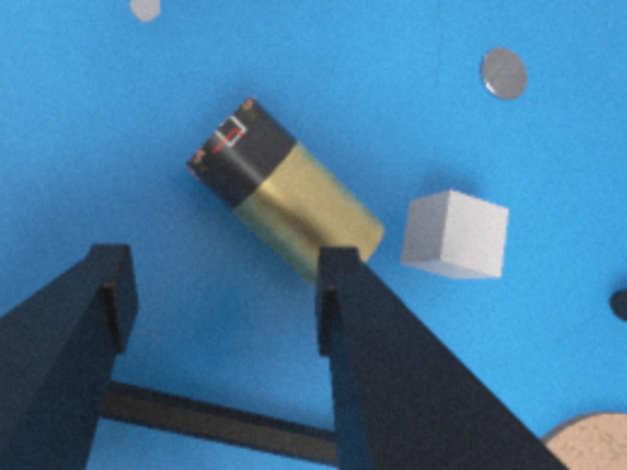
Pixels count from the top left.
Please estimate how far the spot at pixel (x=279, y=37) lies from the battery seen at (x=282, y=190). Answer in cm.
5.9cm
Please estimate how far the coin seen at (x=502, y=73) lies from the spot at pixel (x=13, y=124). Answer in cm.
15.9cm
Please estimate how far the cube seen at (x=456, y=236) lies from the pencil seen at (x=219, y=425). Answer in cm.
8.2cm
